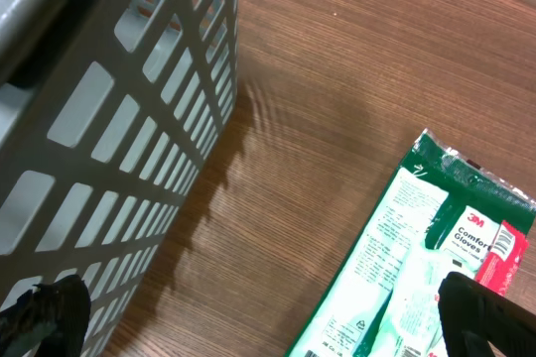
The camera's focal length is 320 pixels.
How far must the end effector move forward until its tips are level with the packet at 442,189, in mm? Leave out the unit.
213
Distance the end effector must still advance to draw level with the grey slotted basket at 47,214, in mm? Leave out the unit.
26
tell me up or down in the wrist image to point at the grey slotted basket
up
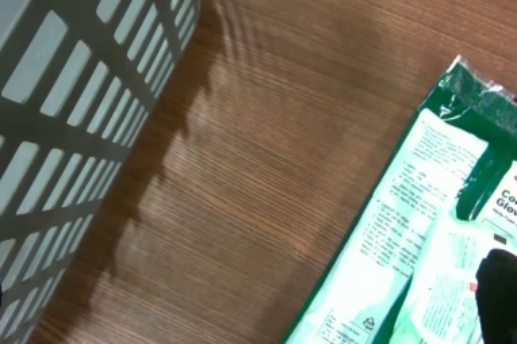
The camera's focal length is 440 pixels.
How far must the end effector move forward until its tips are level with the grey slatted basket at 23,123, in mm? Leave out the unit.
67
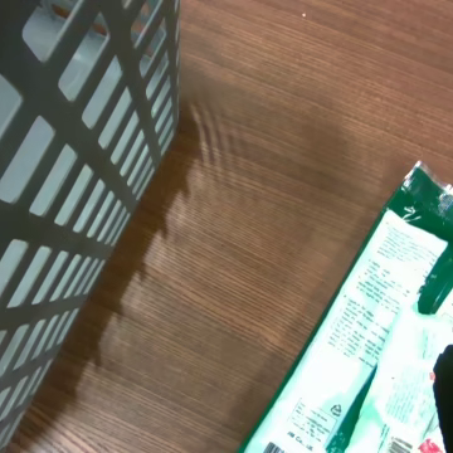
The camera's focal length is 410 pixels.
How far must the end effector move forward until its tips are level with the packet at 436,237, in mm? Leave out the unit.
214
